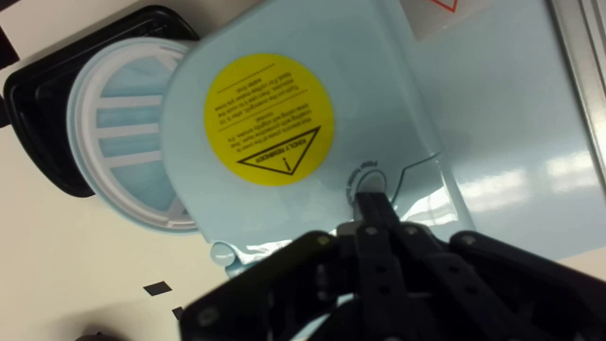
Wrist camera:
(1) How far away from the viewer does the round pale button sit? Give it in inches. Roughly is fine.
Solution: 7 inches
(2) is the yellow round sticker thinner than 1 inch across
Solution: nope
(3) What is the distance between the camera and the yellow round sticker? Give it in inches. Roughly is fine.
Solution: 7 inches
